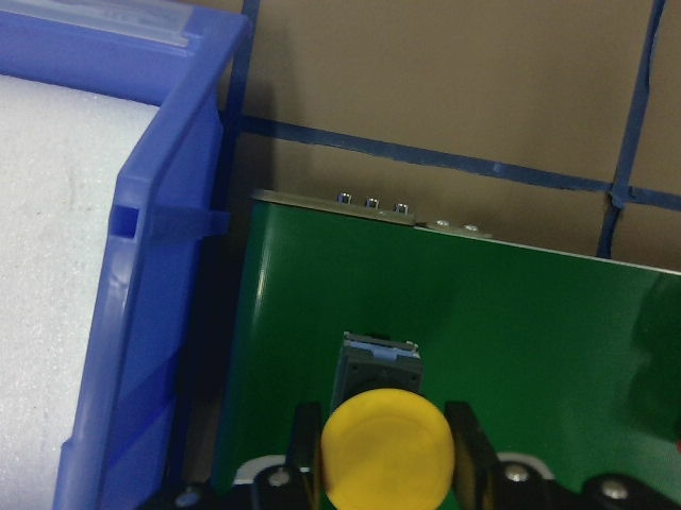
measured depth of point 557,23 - 11.8 inches.
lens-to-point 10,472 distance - 11.0 inches.
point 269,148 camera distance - 11.9 inches.
